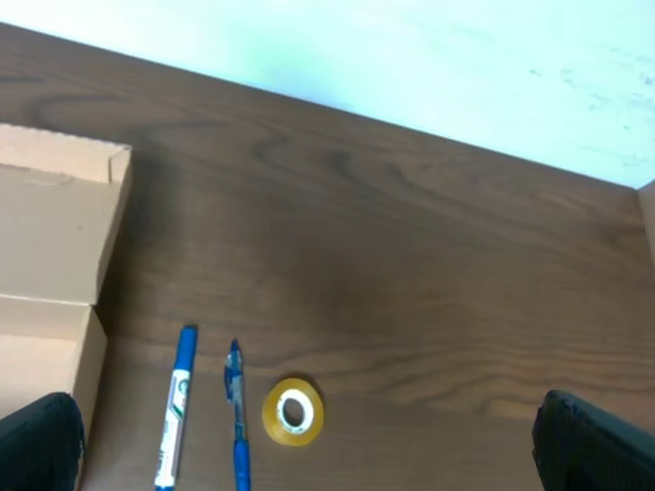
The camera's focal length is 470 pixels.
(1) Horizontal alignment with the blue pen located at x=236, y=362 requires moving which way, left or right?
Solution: left
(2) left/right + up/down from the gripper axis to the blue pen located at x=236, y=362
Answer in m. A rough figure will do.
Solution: 0.07 to the left, 0.20 down
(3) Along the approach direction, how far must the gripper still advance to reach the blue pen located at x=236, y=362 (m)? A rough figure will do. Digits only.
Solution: 0.29
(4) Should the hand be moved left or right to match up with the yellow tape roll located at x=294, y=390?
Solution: left
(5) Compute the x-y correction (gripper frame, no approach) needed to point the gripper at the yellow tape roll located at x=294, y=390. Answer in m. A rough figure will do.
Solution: 0.01 to the left, 0.22 down
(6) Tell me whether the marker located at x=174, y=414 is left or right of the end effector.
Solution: left
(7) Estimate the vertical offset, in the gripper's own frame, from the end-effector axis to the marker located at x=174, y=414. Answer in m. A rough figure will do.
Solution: 0.22 down
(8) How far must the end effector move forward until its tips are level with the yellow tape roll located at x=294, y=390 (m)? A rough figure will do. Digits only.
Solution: 0.27
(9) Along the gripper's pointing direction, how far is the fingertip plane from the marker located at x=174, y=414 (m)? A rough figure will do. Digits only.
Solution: 0.23
